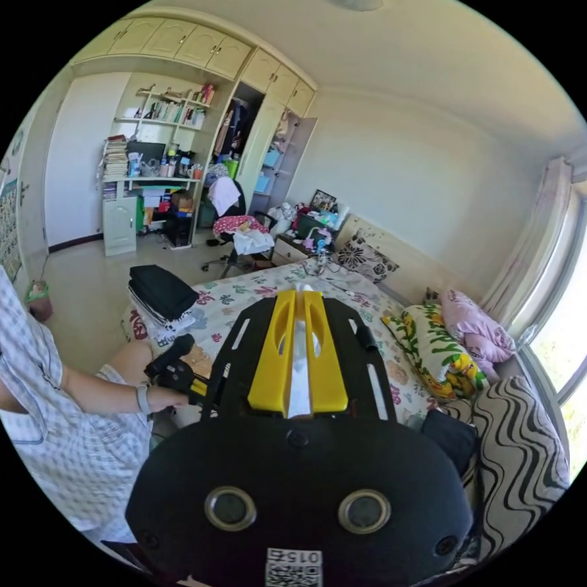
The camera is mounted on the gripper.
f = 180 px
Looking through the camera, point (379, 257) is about 2.13m away.
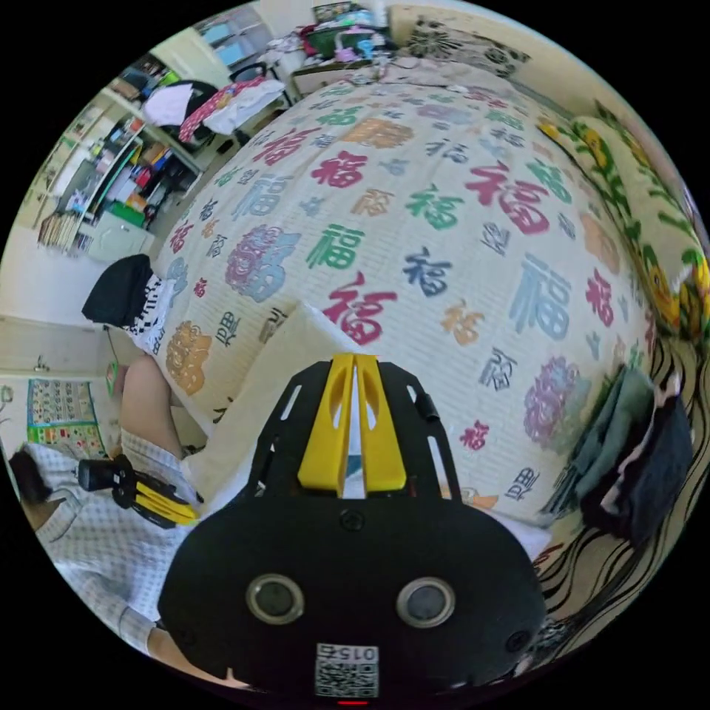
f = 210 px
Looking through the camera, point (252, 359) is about 0.42m away.
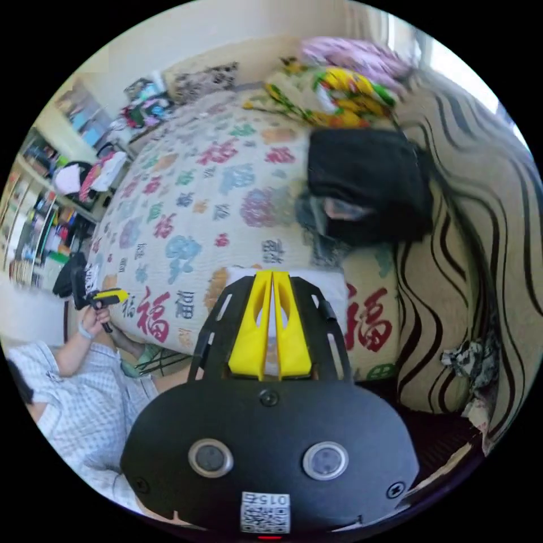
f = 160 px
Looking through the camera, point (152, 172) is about 0.74m away.
